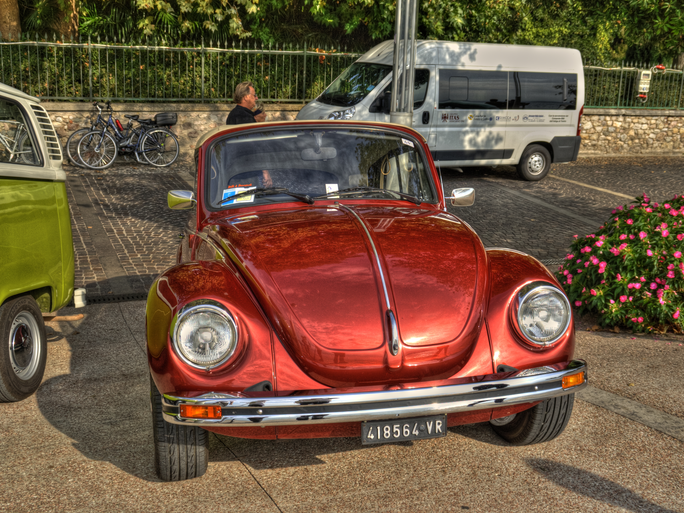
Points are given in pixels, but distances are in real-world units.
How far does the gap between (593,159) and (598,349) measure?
47.3 ft

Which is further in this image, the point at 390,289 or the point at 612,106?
the point at 612,106

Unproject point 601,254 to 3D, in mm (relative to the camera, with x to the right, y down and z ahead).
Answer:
(2281, -19, 6153)

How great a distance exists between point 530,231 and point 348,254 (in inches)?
278

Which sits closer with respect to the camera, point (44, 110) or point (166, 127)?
point (44, 110)

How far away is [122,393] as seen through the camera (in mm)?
4631

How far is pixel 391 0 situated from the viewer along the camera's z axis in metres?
18.2

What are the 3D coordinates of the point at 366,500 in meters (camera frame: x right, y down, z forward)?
(0.12, 1.17, 3.36)

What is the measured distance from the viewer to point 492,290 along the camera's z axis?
346 cm

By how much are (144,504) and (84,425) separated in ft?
3.44

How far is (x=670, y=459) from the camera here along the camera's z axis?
3.75m

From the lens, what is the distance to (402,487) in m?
3.49

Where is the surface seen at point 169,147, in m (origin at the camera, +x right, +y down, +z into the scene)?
(-3.75, -2.37, 15.34)

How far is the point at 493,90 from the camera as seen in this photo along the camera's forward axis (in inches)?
561

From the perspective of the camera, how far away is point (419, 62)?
13615 mm

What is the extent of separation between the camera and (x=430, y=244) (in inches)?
144

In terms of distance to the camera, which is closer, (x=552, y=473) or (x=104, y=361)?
(x=552, y=473)

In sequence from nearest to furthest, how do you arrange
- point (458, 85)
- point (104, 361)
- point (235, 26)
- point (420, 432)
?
point (420, 432)
point (104, 361)
point (458, 85)
point (235, 26)

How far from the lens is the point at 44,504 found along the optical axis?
332 centimetres

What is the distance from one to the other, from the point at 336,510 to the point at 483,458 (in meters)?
0.95

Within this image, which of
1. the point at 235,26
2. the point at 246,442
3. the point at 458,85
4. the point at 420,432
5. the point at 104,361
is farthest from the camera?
the point at 235,26

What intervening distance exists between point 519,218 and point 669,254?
16.9 ft

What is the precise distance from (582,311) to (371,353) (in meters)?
3.79
